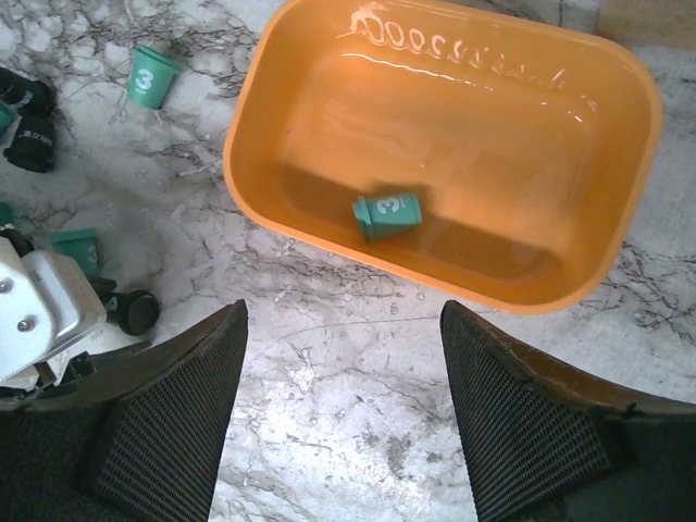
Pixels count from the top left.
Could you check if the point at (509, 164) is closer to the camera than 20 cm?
No

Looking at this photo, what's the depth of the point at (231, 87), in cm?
Approx. 35.2 cm

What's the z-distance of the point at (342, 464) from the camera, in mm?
Approx. 323 mm

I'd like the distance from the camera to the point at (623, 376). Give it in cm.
Approx. 28.7 cm

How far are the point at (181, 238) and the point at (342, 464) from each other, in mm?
Approx. 223 mm

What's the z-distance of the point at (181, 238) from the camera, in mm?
Approx. 356 mm

